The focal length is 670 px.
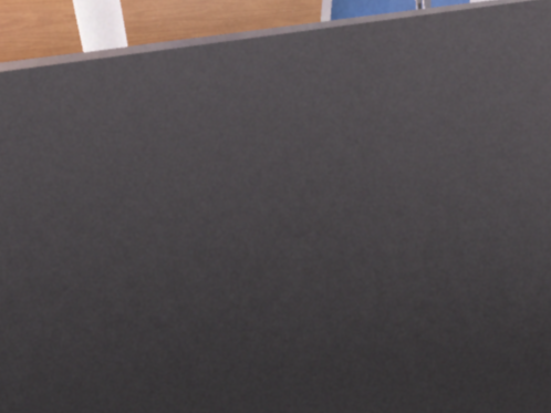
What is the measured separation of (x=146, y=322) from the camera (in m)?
0.53

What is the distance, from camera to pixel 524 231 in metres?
0.85

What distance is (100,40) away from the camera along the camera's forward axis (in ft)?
2.19

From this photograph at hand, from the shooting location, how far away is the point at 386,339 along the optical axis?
75.7 cm

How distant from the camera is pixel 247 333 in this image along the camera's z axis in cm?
61.1

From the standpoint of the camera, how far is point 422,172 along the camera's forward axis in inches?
26.68

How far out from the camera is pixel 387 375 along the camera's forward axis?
0.79 m
